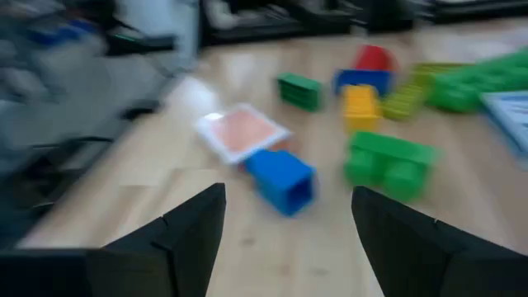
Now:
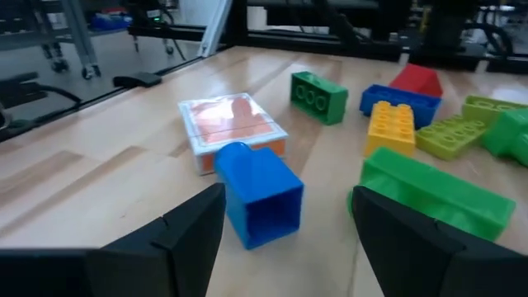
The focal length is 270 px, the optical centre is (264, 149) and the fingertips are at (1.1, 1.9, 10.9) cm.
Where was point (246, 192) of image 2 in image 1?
[278, 183]
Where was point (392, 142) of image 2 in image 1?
[365, 120]
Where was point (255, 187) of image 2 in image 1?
[282, 178]
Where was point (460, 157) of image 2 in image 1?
[413, 116]
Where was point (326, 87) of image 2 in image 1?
[305, 85]
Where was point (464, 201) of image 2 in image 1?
[413, 156]
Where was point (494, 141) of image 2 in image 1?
[436, 99]
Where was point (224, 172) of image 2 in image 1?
[259, 173]
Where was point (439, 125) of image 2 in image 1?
[395, 95]
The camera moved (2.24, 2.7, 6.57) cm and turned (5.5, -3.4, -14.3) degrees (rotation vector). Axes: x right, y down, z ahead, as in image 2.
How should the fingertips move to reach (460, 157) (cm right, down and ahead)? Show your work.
Match in image 1: (413, 116)
Lens distortion: small
Without the rotation = (413, 116) rotated by (-5.5, 3.4, 14.3) degrees = (435, 182)
Disparity in x = 435 − 460 = -25 px
Pixels from centre = 435 − 264 = 171 px
Depth = (focal length × move right − pixels from centre × move ahead) ÷ disparity = (270 × 2.24 − 171 × 6.57) ÷ (-25) = (604.8 − 1123.47) ÷ (-25) = -518.67 ÷ (-25) = 20.7 cm
Right of the camera ≈ 15.3 cm
Down from the camera ≈ 0.6 cm
Offset = (right, down, depth) − fingertips = (15.3, 0.6, 20.7) − (1.1, 1.9, 10.9) = (14.2, -1.3, 9.8) cm
Between the fingers? no
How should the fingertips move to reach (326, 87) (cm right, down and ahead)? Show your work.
Match in image 1: (305, 85)
Lens distortion: small
Without the rotation = (305, 85) rotated by (-5.5, 3.4, 14.3) degrees = (332, 125)
Disparity in y = 125 − 87 = 38 px
Pixels from centre = 125 − 149 = -24 px
Depth = (focal length × move down − pixels from centre × move ahead) ÷ disparity = (270 × 2.7 − (-24) × 6.57) ÷ 38 = (729 − (-157.68)) ÷ 38 = 886.68 ÷ 38 = 23.3 cm
Right of the camera = (x − centre x) × depth ÷ focal length = (326 − 264) × 23.3 ÷ 270 = 5.4 cm
Down from the camera = (y − centre y) × depth ÷ focal length = (87 − 149) × 23.3 ÷ 270 = -5.4 cm
Offset = (right, down, depth) − fingertips = (5.4, -5.4, 23.3) − (1.1, 1.9, 10.9) = (4.3, -7.3, 12.4) cm
Between the fingers? no
